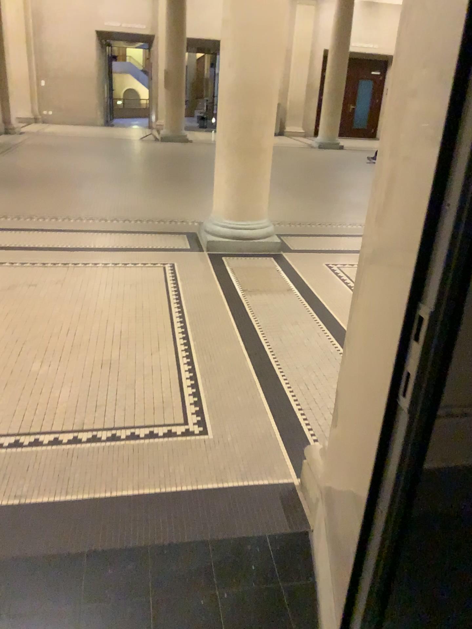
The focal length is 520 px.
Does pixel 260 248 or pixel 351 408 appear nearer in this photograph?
pixel 351 408

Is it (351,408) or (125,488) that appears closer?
(351,408)

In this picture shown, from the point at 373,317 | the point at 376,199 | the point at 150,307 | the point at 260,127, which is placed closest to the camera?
the point at 373,317

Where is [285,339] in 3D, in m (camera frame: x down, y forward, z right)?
(0.20, 3.25, 0.31)

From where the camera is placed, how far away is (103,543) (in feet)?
5.66

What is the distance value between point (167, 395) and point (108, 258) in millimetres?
2278

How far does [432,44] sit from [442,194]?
0.34m

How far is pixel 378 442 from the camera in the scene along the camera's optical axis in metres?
0.96

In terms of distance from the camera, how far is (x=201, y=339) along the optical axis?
10.4ft

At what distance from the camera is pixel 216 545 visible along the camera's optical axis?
1.74m

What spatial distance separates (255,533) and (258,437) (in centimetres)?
55

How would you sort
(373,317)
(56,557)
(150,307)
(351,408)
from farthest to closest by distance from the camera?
1. (150,307)
2. (56,557)
3. (351,408)
4. (373,317)

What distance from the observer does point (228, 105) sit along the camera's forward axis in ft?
14.8

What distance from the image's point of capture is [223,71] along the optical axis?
14.7ft

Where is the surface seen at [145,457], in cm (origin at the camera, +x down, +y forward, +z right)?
(61, 213, -37)

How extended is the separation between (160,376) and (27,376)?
67 centimetres

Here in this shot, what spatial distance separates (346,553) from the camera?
1.25 meters

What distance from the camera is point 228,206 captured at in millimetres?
4852

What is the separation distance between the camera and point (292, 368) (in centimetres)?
291

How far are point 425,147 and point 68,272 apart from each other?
3681 millimetres

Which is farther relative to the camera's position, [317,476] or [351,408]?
[317,476]

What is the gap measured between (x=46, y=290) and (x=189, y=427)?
1.95 m

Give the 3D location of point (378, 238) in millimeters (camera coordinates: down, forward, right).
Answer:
(-157, 1184, 325)
